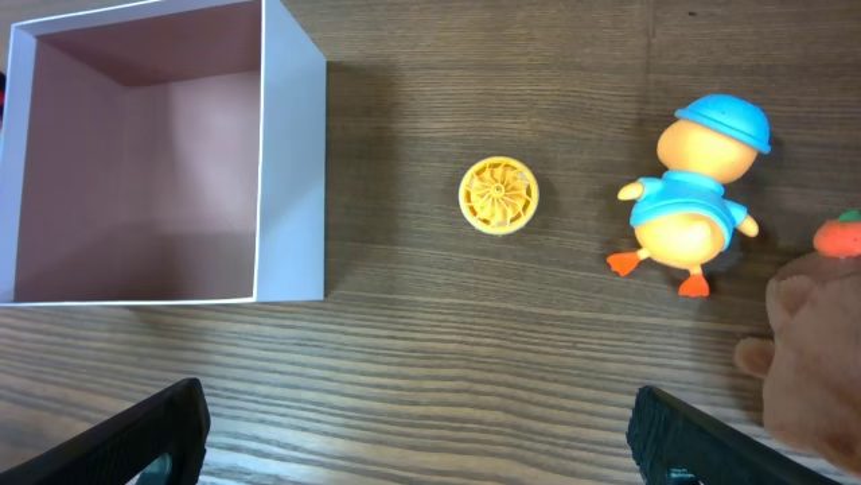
<question>If I flick the duck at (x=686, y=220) sideways toward whichever left-or-right border of the image is farthest, does it go left or right?</question>
<answer>Left.</answer>
<question>To tow the blue hat further from the centre of the photo, which side of it should the rope be tied to, left or right?</question>
<answer>Right.</answer>
<question>Switching this landscape shot to portrait by rotating it 90 degrees to the right, is the yellow disc below or above the brown plush?</question>
<answer>Above.</answer>
<question>For an arm entering from the right edge of the camera's view, which of the blue hat or the yellow disc is first in line?</question>
<answer>The blue hat.</answer>
<question>When handing tools across in bottom-to-top image order, which of the yellow disc or the brown plush passes over first?</question>
<answer>The brown plush.</answer>
<question>If a wipe transition reveals the image starting from the left edge, is the gripper revealed before or after the duck?</question>
<answer>Before.</answer>
